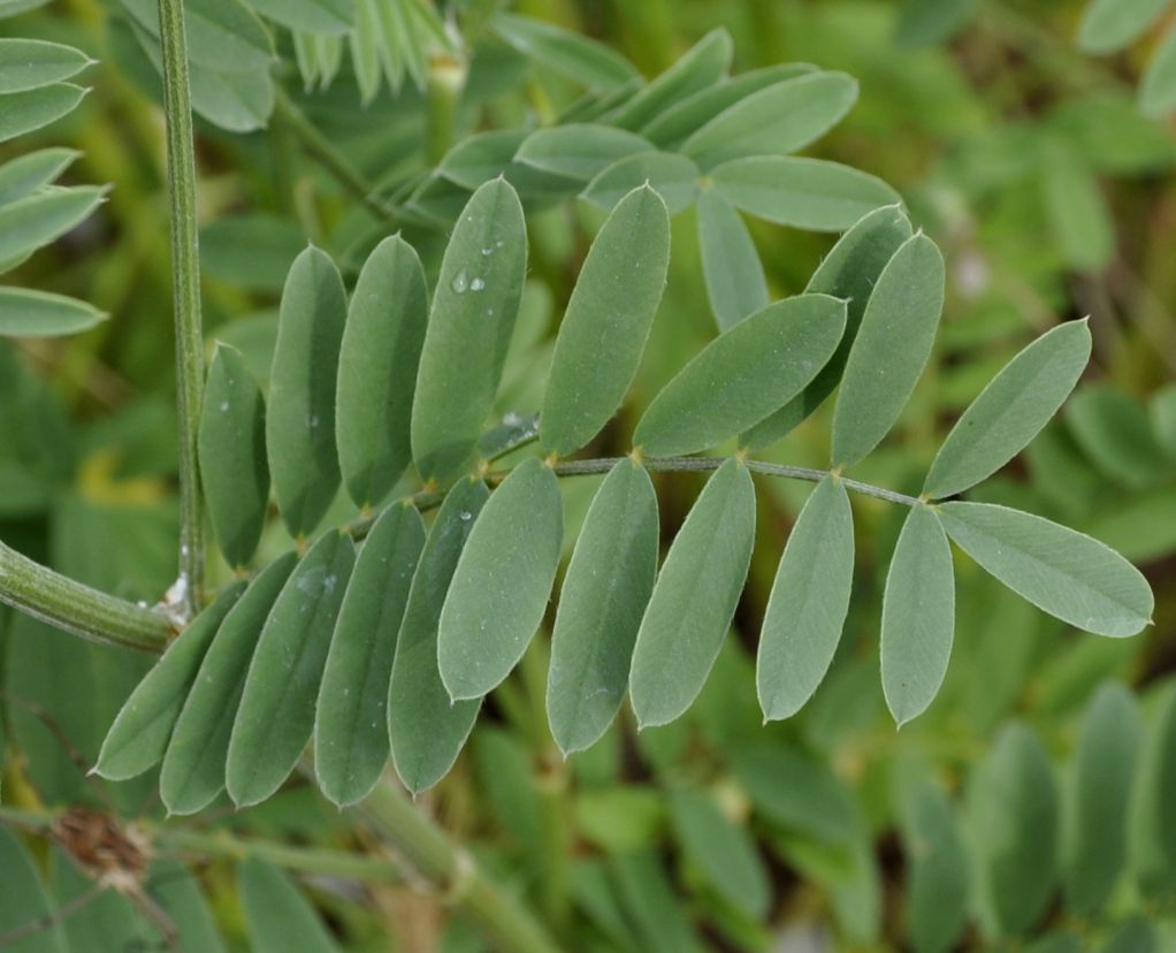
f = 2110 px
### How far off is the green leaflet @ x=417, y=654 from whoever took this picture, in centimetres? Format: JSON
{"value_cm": 20.8}

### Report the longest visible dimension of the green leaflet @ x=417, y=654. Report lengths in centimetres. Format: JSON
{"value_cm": 3.1}

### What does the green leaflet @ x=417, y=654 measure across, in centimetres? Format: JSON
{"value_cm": 0.9}

